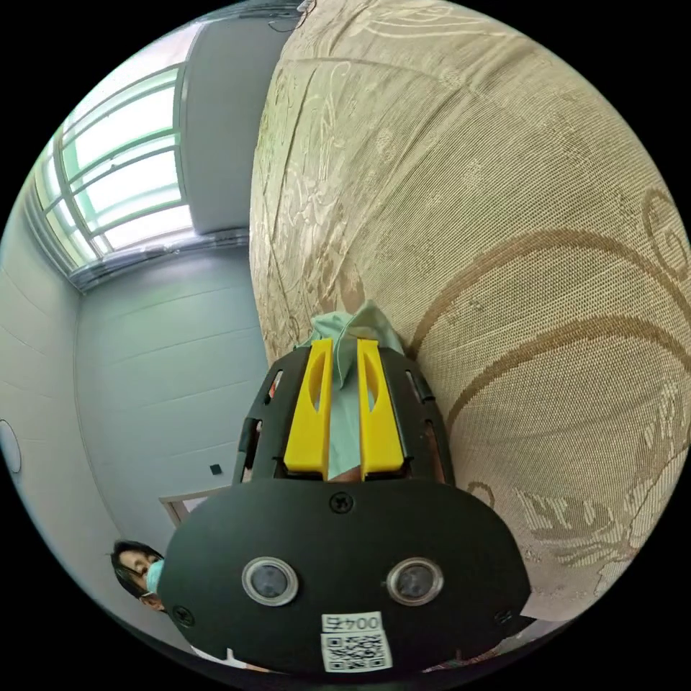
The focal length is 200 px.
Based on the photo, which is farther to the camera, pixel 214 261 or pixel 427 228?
pixel 214 261

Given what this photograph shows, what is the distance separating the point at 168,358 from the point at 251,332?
1.07 metres

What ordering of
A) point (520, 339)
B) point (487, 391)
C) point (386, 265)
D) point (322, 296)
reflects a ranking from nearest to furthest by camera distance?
point (520, 339), point (487, 391), point (386, 265), point (322, 296)

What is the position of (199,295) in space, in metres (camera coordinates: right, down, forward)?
(-1.863, -0.699, 2.068)

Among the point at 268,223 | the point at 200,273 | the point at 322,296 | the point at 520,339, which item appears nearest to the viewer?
the point at 520,339

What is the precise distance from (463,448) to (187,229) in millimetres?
3275

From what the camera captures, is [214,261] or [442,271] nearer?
[442,271]

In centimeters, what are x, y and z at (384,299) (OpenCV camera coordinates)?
(4.6, -6.6, 24.6)

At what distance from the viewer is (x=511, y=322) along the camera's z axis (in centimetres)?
12.2

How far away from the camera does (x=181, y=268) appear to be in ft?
6.60

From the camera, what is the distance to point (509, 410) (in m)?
0.13

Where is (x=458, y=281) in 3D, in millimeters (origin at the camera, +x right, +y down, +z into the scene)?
(97, -61, 156)

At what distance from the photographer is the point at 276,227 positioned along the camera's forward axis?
631mm

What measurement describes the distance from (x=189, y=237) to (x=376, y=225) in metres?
2.96

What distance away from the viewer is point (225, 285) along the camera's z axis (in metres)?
2.24

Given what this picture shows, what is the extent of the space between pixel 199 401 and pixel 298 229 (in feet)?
7.19

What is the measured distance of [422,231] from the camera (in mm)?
173

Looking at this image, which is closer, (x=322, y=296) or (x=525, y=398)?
(x=525, y=398)

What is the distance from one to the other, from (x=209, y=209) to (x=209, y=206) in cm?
5.6

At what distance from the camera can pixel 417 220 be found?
0.17 m

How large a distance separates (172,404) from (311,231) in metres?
2.40

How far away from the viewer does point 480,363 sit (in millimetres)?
150

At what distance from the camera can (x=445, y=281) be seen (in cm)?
16.6
